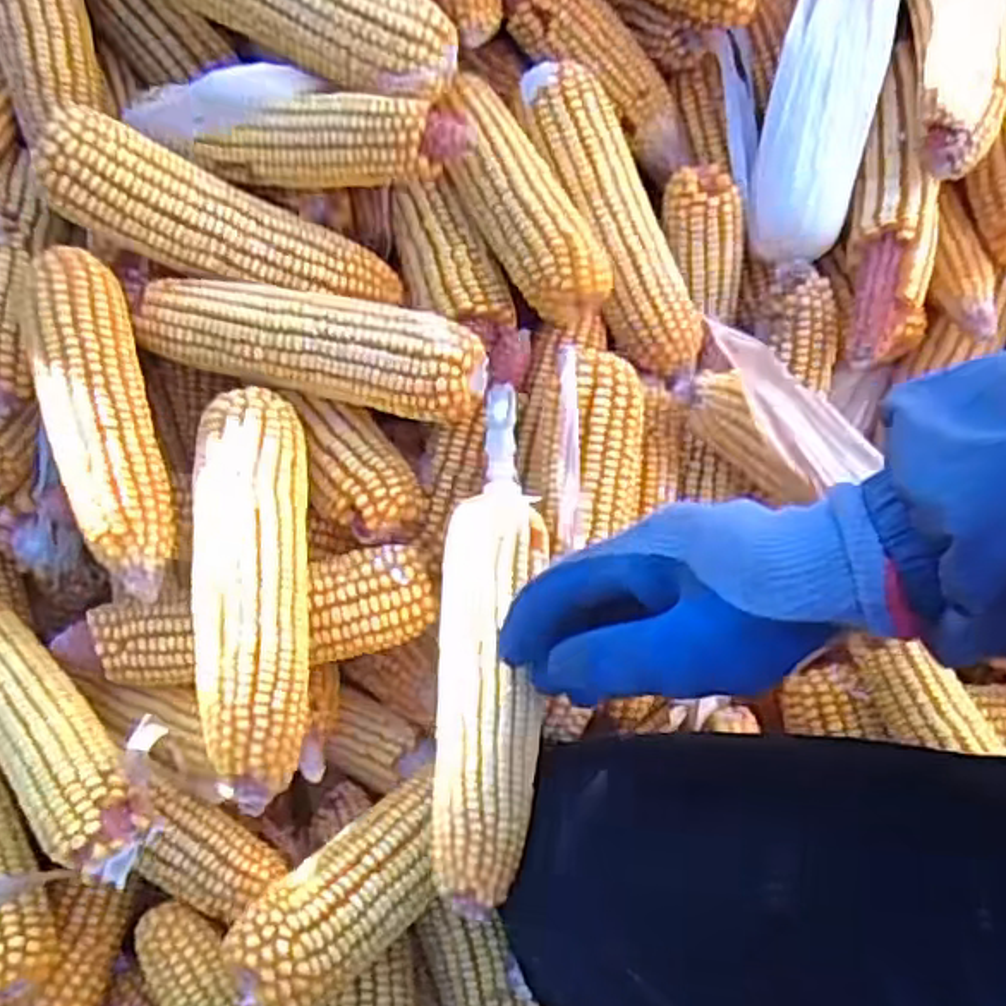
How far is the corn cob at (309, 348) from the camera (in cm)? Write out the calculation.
Edges: (133, 308), (485, 380)
Actual span ≈ 19.4 cm
Apparent span = √((485 − 133)² + (380 − 308)²) = 359 px
Focal length ≈ 960 px
Distance from the camera = focal length × actual span ÷ apparent span = 960 × 19.4 ÷ 359 = 51.9 cm
